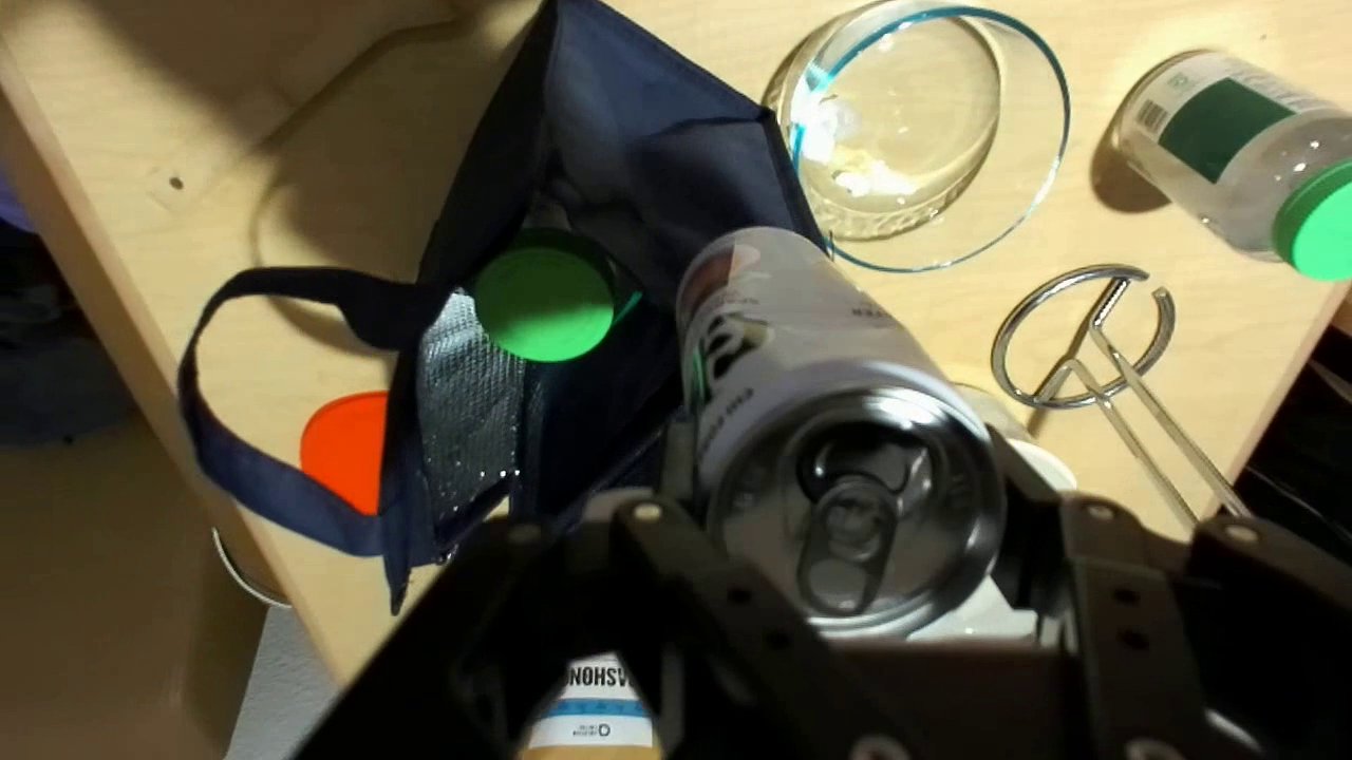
<question>Grasp planning: width of the green-lidded container?
A) 0.020 m B) 0.035 m C) 0.011 m D) 0.062 m</question>
<answer>D</answer>
<question>Identify the one closer to the camera: the metal stand or the bag.
A) the bag B) the metal stand</question>
<answer>A</answer>
<question>Quick one: the can or the green-lidded container, which is farther out from the camera?
A) the green-lidded container B) the can</question>
<answer>A</answer>
